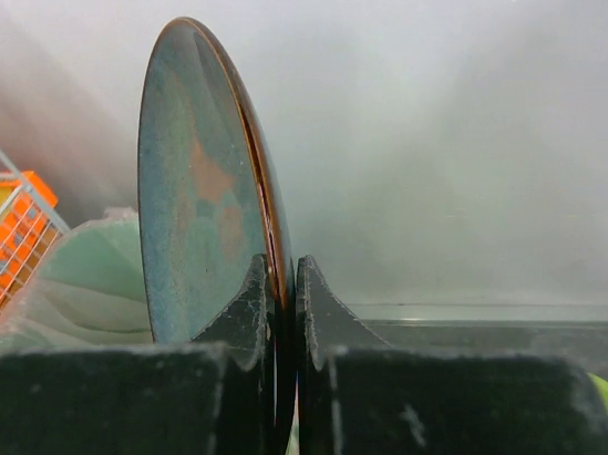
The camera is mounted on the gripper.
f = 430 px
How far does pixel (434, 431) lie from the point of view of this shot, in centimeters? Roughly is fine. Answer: 3 cm
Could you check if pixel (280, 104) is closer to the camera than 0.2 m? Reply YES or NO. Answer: NO
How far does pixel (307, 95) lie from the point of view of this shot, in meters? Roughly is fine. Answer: 0.34 m
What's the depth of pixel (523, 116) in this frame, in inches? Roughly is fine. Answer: 13 in
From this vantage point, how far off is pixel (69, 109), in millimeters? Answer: 363 mm
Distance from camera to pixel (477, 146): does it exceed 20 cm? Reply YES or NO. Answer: YES
